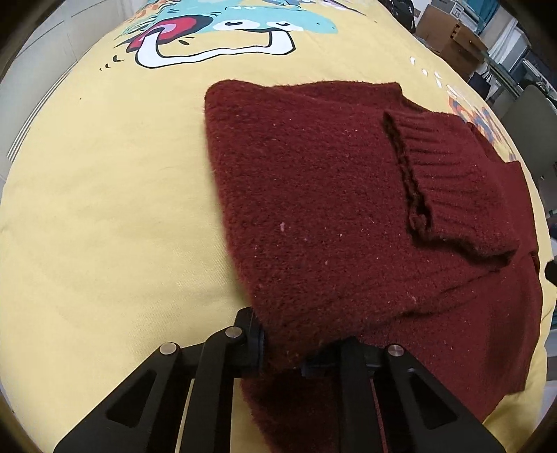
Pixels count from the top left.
Is the spot at pixel (251,124) nearer the camera than the spot at pixel (330,93), or is it the reverse? Tell me briefly. Should be the spot at pixel (251,124).
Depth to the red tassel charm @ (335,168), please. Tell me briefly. This photo doesn't show any red tassel charm.
Checking: how far is the spot at pixel (378,164) from my camera right now? Tell me briefly. 12.3 cm, roughly.
